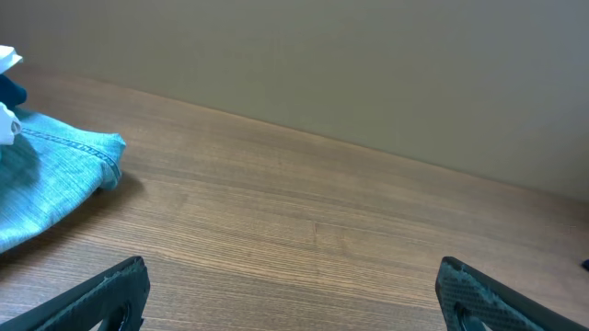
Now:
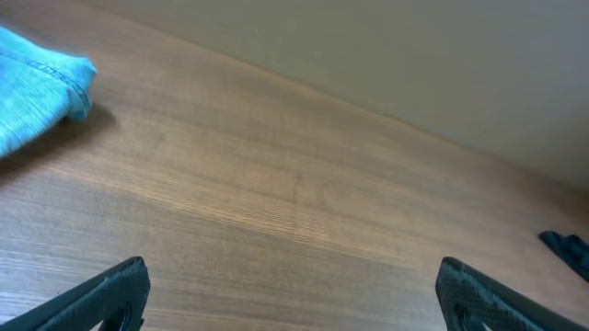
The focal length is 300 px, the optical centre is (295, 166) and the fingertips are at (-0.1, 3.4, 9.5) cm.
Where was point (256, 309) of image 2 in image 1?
out of view
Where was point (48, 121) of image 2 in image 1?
[84, 194]
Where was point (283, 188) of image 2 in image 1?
[303, 237]
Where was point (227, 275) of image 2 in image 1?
[254, 330]
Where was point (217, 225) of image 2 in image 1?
[242, 280]
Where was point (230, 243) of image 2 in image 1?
[255, 296]
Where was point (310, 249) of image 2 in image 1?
[336, 297]
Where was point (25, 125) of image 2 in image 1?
[65, 199]
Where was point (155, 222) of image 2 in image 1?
[181, 280]
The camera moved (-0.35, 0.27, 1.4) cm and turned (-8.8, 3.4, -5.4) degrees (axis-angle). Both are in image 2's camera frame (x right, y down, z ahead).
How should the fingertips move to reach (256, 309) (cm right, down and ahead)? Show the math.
Match in image 1: out of view, so can't triangulate
Estimated depth ≈ 23.5 cm
Right of the camera = (x − centre x) × depth / focal length = (256 − 295) × 23.5 / 300 = -3.1 cm
Down from the camera = (y − centre y) × depth / focal length = (309 − 166) × 23.5 / 300 = 11.2 cm
From the fingertips = (right, down, depth) − fingertips = (-3.1, 11.2, 23.5) − (-0.1, 3.4, 9.5) = (-3.0, 7.8, 14.0) cm
If I closed now, would that point be between the fingertips? no
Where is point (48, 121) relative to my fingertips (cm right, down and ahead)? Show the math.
Match in image 1: (84, 194)
Lens distortion: small
Corrected for the turn = (84, 194) rotated by (8.8, -3.4, 5.4) degrees = (56, 126)
Parallax in x = 56 − 48 = 8 px, too small to triangulate
Estimated depth ≈ 25.1 cm
Right of the camera ≈ -21.0 cm
Down from the camera ≈ -3.8 cm
From the fingertips = (right, down, depth) − fingertips = (-21.0, -3.8, 25.1) − (-0.1, 3.4, 9.5) = (-20.9, -7.2, 15.6) cm
If I closed now, would that point be between the fingertips? no
